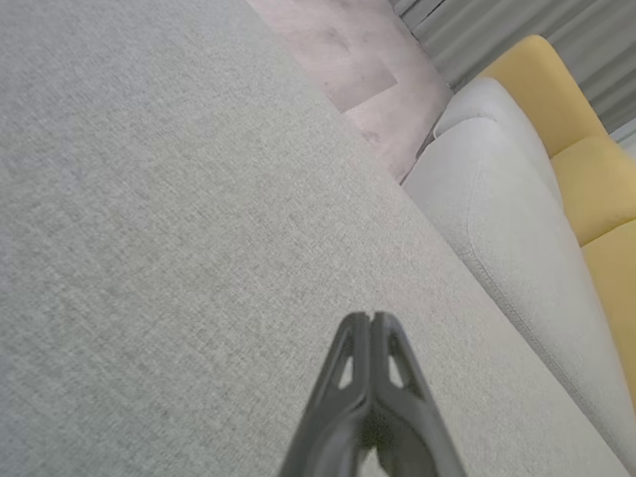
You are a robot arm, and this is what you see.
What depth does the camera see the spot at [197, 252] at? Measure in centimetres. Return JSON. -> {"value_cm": 19.2}
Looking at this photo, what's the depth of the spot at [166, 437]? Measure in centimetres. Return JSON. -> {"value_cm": 14.3}
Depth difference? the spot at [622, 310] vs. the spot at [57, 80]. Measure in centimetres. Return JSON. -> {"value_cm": 93.8}
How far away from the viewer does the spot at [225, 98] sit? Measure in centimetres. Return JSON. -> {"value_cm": 27.6}
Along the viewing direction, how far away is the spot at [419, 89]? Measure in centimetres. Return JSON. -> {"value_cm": 258.6}
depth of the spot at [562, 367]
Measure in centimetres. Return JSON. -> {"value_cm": 63.2}
